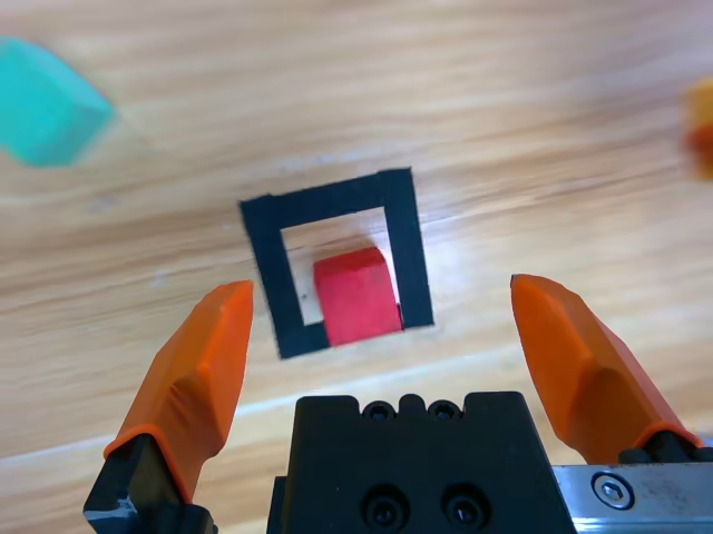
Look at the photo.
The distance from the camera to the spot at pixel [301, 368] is 11.2 in.
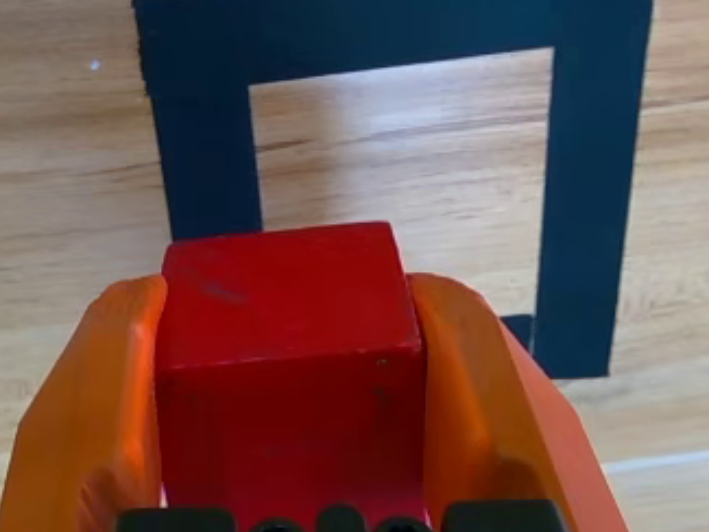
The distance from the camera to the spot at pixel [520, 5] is 6.9 in.
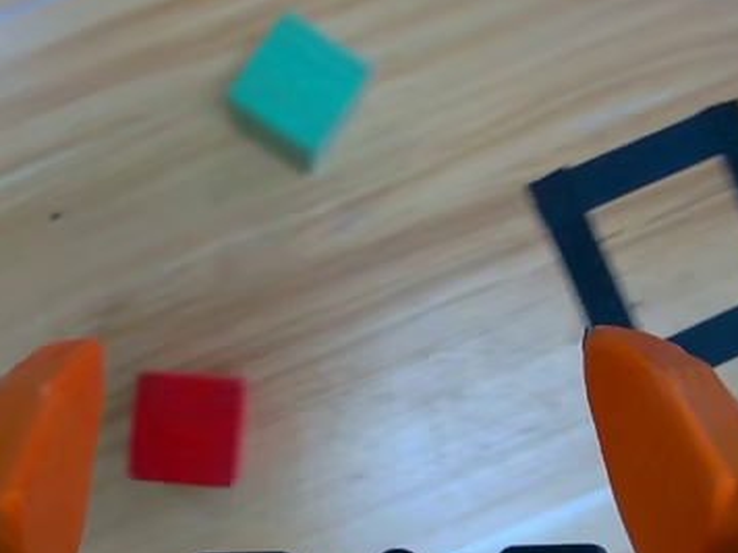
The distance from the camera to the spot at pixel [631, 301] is 14.0 in.
